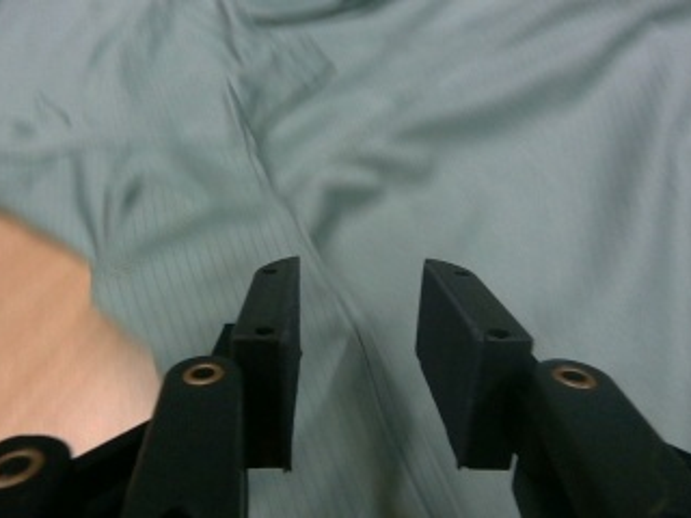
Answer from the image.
Question: Calculate the distance from the shirt seen at (x=523, y=162) to the spot at pixel (x=480, y=227). Give it in cm.
Answer: About 3.1 centimeters

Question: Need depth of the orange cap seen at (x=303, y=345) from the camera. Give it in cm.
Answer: Not in frame

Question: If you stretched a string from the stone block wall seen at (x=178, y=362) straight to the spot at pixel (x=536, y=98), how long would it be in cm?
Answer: Not in view

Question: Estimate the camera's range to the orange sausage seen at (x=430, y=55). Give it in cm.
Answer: No orange sausage in this image

